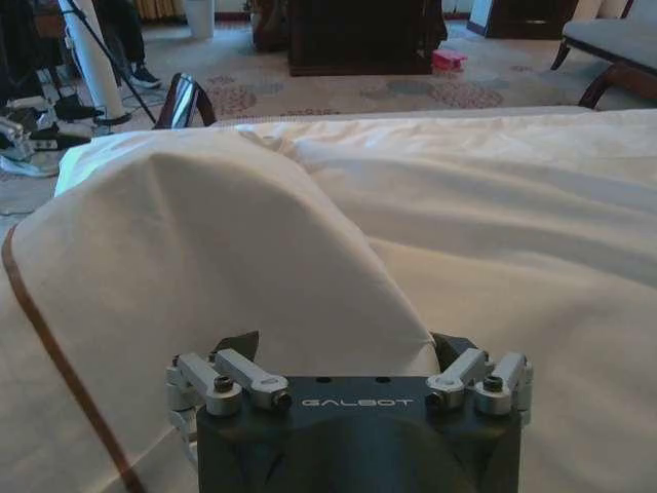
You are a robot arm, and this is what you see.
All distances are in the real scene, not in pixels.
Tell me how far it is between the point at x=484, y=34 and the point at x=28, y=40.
4207 mm.
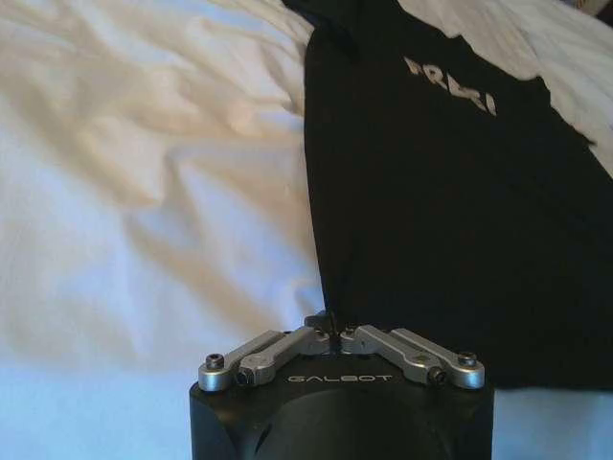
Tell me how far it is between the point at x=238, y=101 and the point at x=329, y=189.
121 mm.
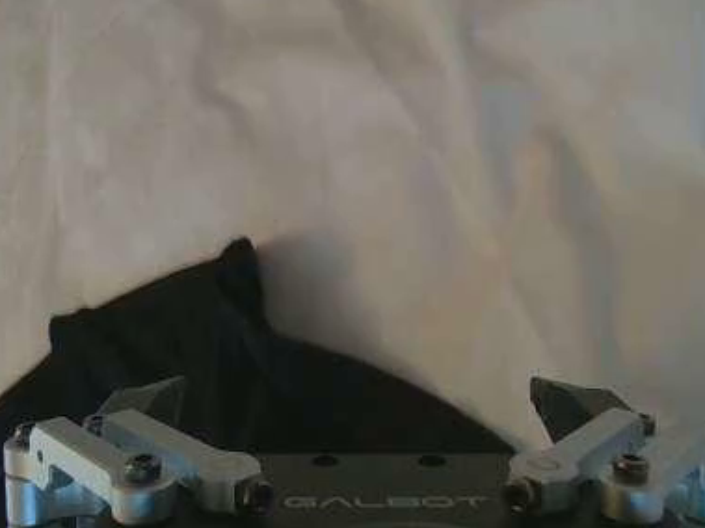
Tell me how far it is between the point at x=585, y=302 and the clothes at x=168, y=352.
225 mm.
